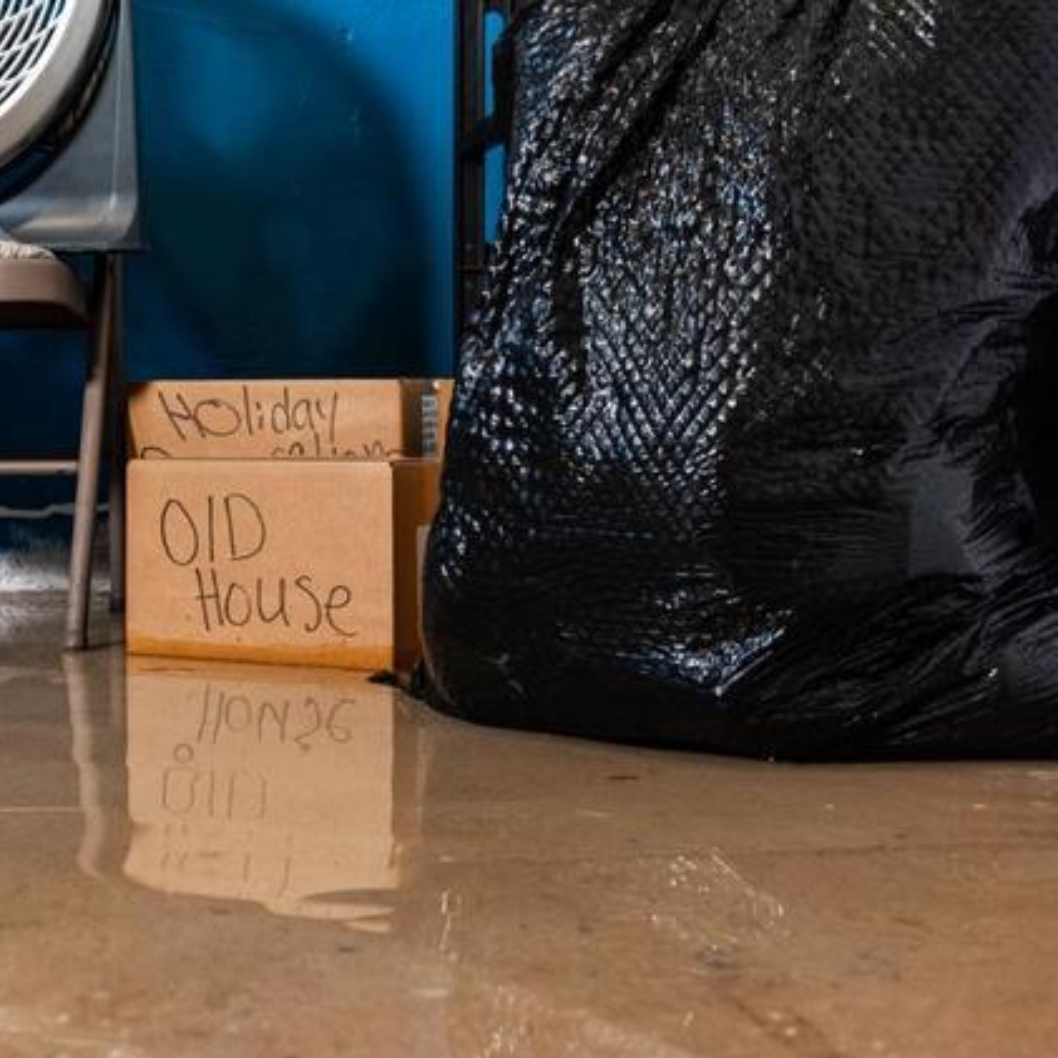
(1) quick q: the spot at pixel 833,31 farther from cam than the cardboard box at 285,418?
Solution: no
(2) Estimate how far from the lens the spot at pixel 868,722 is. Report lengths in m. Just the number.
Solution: 1.67
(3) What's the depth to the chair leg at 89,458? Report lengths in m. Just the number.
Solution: 2.29
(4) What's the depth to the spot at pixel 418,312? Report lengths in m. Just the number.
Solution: 2.80
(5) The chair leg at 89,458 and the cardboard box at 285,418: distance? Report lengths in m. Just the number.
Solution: 0.21
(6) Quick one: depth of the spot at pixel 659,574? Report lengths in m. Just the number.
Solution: 1.69
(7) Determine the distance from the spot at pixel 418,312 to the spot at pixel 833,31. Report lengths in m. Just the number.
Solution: 1.17
